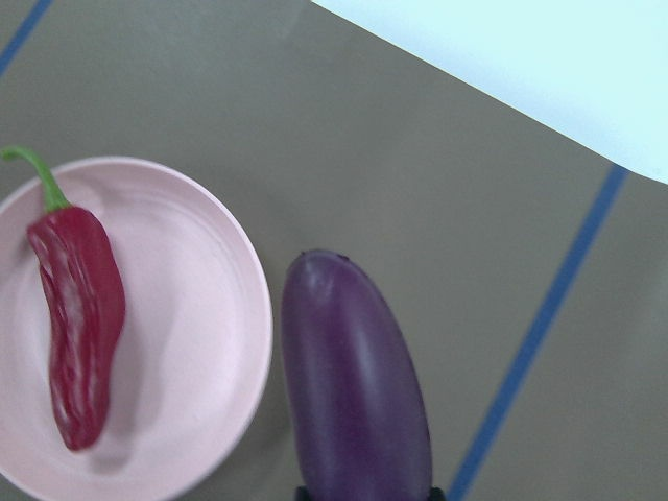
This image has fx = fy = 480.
1. Okay, the spot at pixel (111, 29) versus the spot at pixel (37, 421): which one's closer to the camera?
the spot at pixel (37, 421)
2. What's the as-the-crow-flies distance from the spot at pixel (516, 174) to the spot at pixel (111, 29)? Report lengths in mm. Roughly is fine. Write numbers in words.
two hundred ninety-nine millimetres
3. Not the pixel distance, the real one: how far is the spot at pixel (37, 421) from the spot at pixel (72, 31)? Report lengths in mm. Roughly is fine. Write numbers in words.
two hundred sixty-eight millimetres
4. What is the depth value of the spot at pixel (206, 147)? Report lengths in mm. Roughly is fine. Write numbers in words.
three hundred twenty-six millimetres
